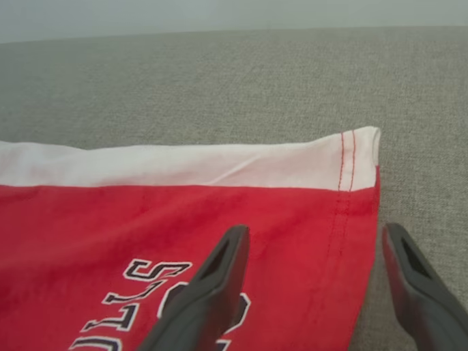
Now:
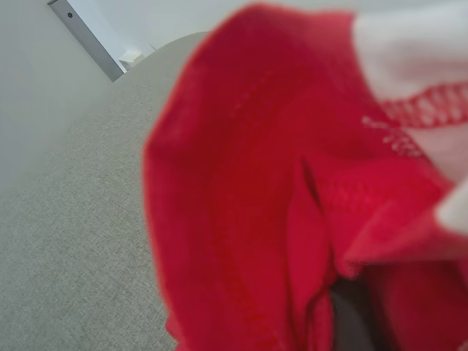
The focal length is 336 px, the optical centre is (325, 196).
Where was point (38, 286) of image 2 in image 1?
out of view
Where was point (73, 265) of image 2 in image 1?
out of view
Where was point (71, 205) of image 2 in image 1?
out of view
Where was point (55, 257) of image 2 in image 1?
out of view
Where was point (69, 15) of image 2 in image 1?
out of view
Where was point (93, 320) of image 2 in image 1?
out of view
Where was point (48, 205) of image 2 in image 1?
out of view
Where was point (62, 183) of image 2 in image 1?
out of view
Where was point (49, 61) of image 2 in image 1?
out of view
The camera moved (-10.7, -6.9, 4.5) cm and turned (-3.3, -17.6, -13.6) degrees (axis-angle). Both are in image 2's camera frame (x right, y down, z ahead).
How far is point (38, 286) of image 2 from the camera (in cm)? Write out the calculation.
In image 1: out of view, so can't triangulate
Estimated depth ≈ 17.3 cm
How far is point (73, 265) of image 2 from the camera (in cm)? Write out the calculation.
In image 1: out of view, so can't triangulate
Estimated depth ≈ 17.4 cm
